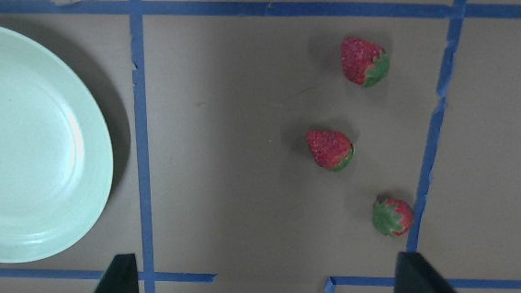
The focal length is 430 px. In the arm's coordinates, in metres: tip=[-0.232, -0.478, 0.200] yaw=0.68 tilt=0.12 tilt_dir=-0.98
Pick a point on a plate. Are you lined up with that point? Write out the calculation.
Plate: pixel (23, 152)
Going straight down, the gripper lands at: (255, 129)
Error right in the picture ≈ -0.191 m
Error up in the picture ≈ -0.015 m
Picture right, in the arm's axes = (cos(yaw), sin(yaw)) = (cos(0.68), sin(0.68)) = (0.778, 0.629)
Picture up, in the arm's axes = (-sin(yaw), cos(yaw)) = (-0.629, 0.778)
Move = error right × picture right + error up × picture up = -0.191 × (0.778, 0.629) + (-0.015) × (-0.629, 0.778) = (-0.139, -0.132) m
Goal = tip + move = (-0.232, -0.478) + (-0.139, -0.132) = (-0.371, -0.610) m
Distance to move = √((-0.139)² + (-0.132)²) = 0.192 m
Lined up (within 0.02 m)? 0.192 ≥ 0.02, so no
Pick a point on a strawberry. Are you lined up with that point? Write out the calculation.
Strawberry: pixel (365, 60)
Going straight down, the gripper lands at: (255, 129)
Error right in the picture ≈ 0.077 m
Error up in the picture ≈ 0.056 m
Picture right, in the arm's axes = (cos(yaw), sin(yaw)) = (cos(0.68), sin(0.68)) = (0.778, 0.629)
Picture up, in the arm's axes = (-sin(yaw), cos(yaw)) = (-0.629, 0.778)
Move = error right × picture right + error up × picture up = 0.077 × (0.778, 0.629) + 0.056 × (-0.629, 0.778) = (0.025, 0.092) m
Goal = tip + move = (-0.232, -0.478) + (0.025, 0.092) = (-0.207, -0.386) m
Distance to move = √(0.025² + 0.092²) = 0.095 m
Lined up (within 0.02 m)? 0.095 ≥ 0.02, so no
